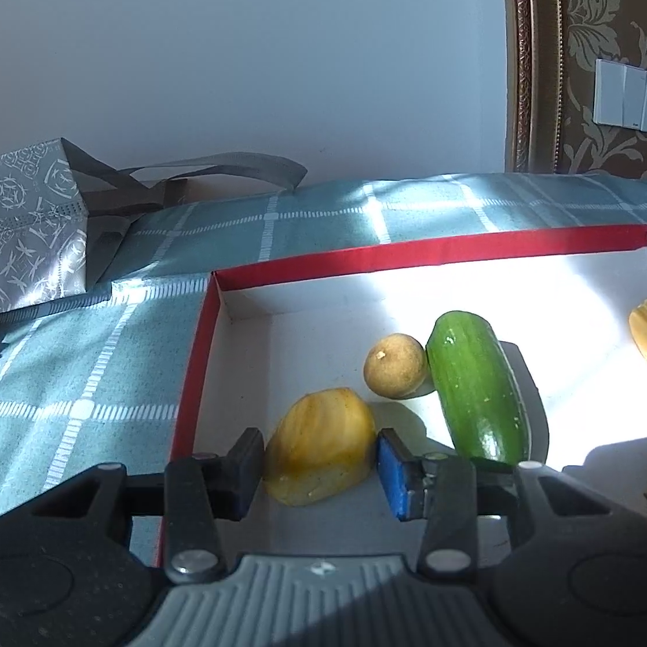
- Sorting detections by x ascending, would the cucumber come after or before an object sitting exactly at the image centre?
= after
- If the camera pans steadily, which direction, right or left, makes the red-rimmed white tray at column 427, row 244 drop out of view soonest?
= left
